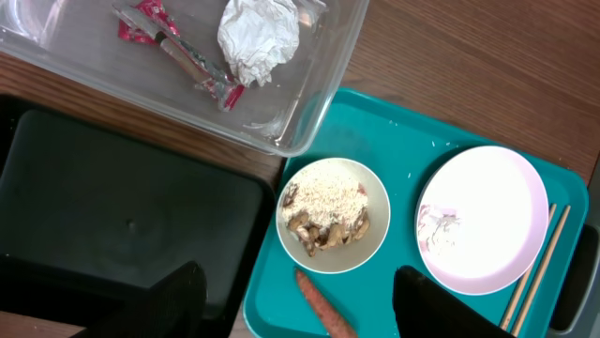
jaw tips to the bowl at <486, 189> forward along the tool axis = 26.7 centimetres
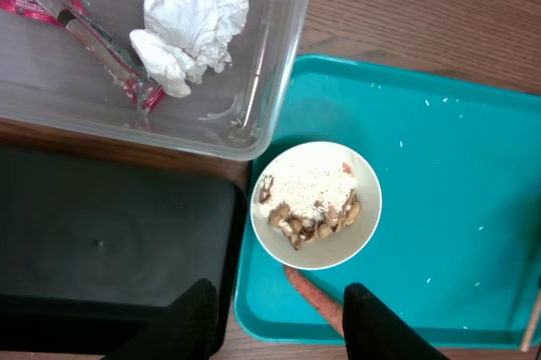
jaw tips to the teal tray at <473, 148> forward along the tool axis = 26.1 centimetres
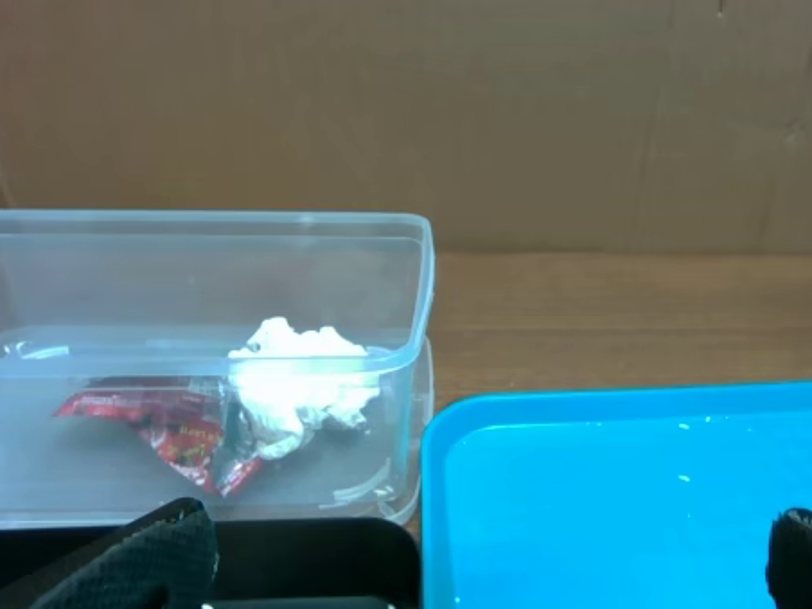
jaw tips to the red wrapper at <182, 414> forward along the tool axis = 15.2 centimetres
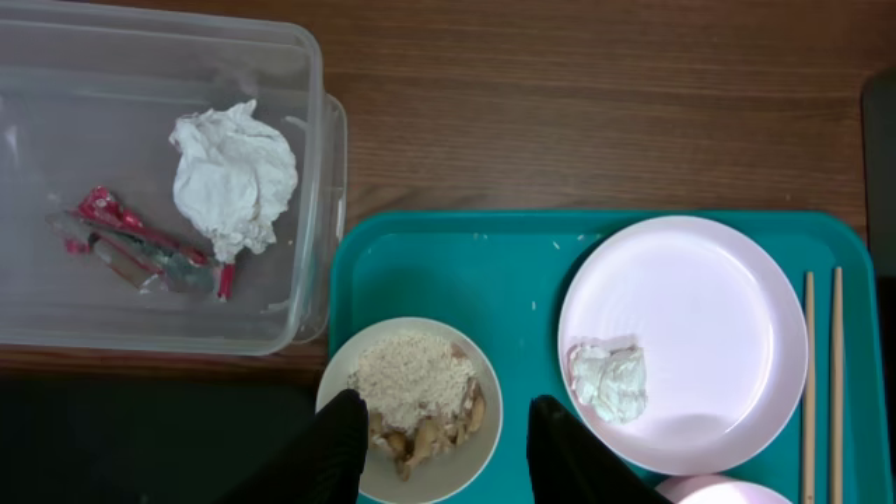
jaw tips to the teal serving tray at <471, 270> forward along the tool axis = 23.5 centimetres
